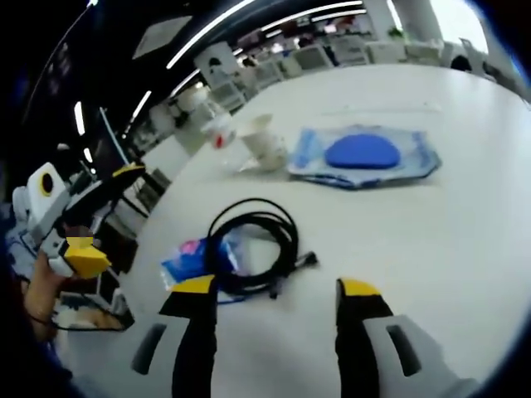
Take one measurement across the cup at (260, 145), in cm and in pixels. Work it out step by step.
Real span ≈ 4.8 cm
Edge pixels: (250, 150), (279, 137)
Apparent span = √((279 − 250)² + (150 − 137)²) = 32 px
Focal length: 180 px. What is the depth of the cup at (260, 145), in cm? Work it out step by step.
Distance = focal length × real span ÷ apparent span = 180 × 4.8 ÷ 32 = 27.0 cm
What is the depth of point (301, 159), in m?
0.255
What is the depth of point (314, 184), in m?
0.233
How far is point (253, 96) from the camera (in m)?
2.579
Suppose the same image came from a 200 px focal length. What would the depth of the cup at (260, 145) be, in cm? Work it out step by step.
Distance = focal length × real span ÷ apparent span = 200 × 4.8 ÷ 32 = 30.0 cm
